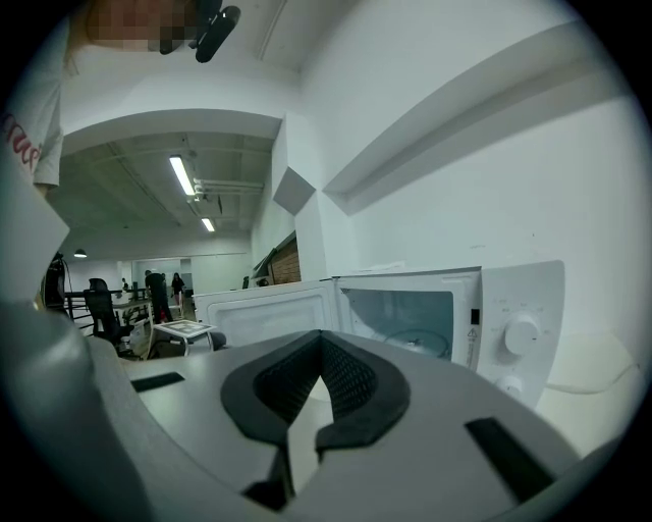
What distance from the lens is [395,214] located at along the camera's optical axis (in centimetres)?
62.0

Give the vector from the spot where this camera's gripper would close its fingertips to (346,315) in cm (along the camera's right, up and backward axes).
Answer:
(7.3, -11.7, -31.7)

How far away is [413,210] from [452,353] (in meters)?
0.521

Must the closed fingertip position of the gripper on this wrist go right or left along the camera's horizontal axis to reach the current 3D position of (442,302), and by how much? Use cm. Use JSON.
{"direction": "right", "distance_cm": 37.7}

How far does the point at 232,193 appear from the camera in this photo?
2828mm

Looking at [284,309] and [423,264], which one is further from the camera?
[423,264]

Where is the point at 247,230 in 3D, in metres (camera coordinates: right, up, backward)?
(-2.554, 0.845, -4.761)

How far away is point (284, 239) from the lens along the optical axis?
5.499 feet

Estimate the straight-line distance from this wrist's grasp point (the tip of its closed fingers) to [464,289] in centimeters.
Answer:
20.5

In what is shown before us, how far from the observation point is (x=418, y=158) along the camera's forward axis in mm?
489

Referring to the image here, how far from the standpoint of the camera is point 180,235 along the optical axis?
3825mm

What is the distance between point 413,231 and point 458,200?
206 millimetres

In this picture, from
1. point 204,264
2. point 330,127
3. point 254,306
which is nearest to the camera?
point 254,306

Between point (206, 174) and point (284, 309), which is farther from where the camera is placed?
point (206, 174)

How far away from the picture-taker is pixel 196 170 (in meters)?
2.301

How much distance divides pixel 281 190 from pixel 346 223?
498 mm

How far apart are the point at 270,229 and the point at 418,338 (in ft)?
7.770

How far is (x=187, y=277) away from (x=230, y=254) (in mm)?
1580

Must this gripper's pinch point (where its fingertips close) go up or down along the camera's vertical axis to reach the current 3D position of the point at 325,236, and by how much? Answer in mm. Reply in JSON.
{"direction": "up", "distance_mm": 160}

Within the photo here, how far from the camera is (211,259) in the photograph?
4193 mm

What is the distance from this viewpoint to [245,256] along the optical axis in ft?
15.312

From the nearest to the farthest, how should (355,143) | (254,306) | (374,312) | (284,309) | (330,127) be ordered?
1. (254,306)
2. (284,309)
3. (374,312)
4. (355,143)
5. (330,127)

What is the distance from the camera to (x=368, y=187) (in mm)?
742

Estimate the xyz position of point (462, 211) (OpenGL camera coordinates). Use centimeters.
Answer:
(44.3, 14.4, -38.7)

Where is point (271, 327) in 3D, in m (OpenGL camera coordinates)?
(-0.130, -0.176, -0.349)

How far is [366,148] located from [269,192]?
2174 millimetres
